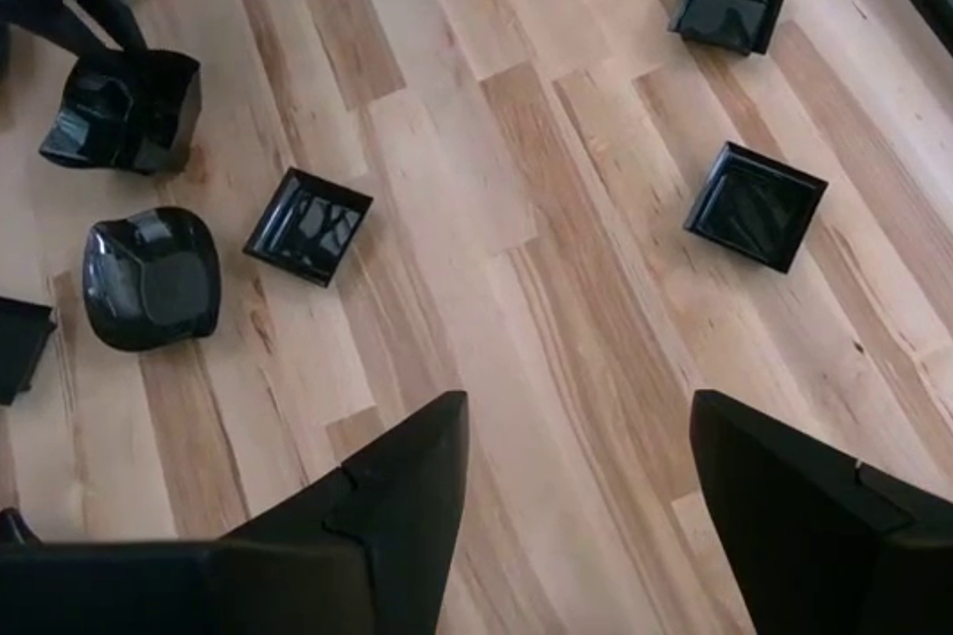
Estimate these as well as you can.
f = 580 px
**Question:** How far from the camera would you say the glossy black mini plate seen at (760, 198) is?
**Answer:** It's 336 millimeters away.

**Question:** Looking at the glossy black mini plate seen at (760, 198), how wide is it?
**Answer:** Just about 61 millimeters.

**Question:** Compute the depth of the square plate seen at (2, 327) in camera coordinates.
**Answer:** Estimated at 360 millimeters.

